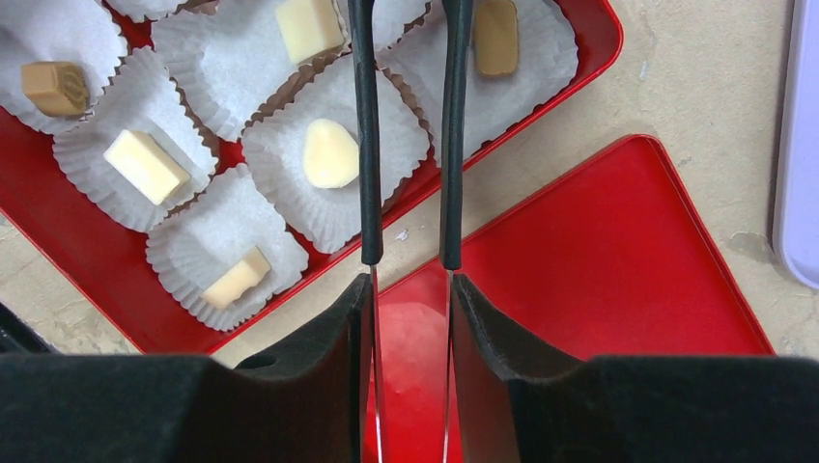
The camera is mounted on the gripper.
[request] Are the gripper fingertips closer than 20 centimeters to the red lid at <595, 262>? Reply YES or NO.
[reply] YES
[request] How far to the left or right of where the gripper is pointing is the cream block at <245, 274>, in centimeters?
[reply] left 9.0 centimeters
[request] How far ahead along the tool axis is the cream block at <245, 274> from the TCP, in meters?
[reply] 0.044 meters
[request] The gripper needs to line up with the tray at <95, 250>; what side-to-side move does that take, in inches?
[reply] left 6.2 inches
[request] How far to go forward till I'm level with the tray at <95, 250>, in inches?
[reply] 1.6 inches
